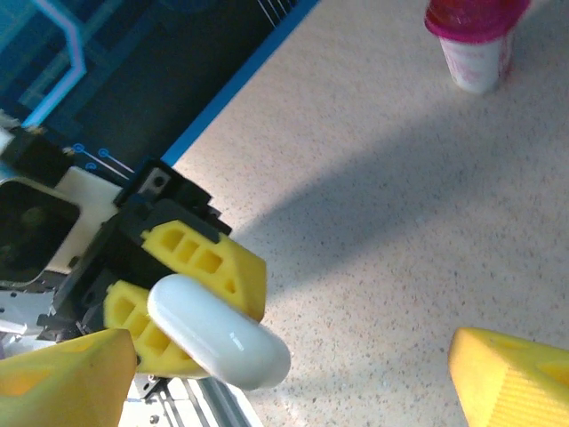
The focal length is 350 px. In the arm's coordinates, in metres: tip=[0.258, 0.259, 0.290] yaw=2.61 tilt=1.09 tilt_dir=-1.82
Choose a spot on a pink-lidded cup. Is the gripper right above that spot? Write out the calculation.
Pink-lidded cup: pixel (473, 30)
Going straight down, the gripper lands at: (440, 404)
Error right in the image: about 0.117 m
Error up in the image: about 0.314 m
Image right, in the arm's axes = (cos(yaw), sin(yaw)) = (cos(2.61), sin(2.61)) = (-0.862, 0.507)
Image up, in the arm's axes = (-sin(yaw), cos(yaw)) = (-0.507, -0.862)
Move = error right * image right + error up * image up = 0.117 * (-0.862, 0.507) + 0.314 * (-0.507, -0.862) = (-0.260, -0.211) m
Target = tip + move = (0.258, 0.259) + (-0.260, -0.211) = (-0.002, 0.048) m
Distance to move = sqrt((-0.260)^2 + (-0.211)^2) = 0.335 m
Lined up (within 0.02 m)? 0.335 >= 0.02, so no
